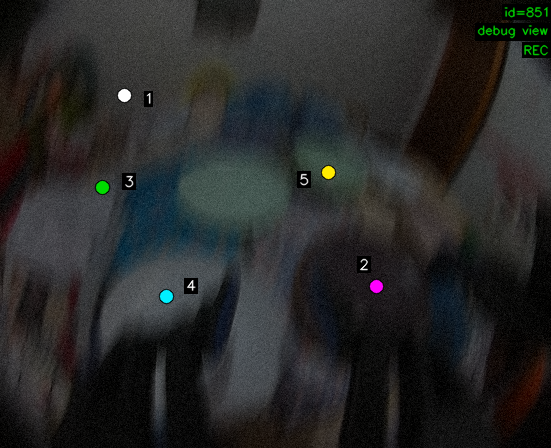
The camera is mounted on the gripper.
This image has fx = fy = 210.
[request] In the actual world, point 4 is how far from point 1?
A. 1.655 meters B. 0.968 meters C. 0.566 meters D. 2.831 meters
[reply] A. 1.655 meters
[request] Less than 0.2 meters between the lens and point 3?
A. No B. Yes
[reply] A. No
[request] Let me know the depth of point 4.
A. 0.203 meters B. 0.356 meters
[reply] A. 0.203 meters
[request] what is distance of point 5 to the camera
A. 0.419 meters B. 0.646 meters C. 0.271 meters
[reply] A. 0.419 meters
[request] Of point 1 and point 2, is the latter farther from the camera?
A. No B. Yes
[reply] A. No
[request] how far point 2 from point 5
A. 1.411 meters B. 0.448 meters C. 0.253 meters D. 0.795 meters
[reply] C. 0.253 meters
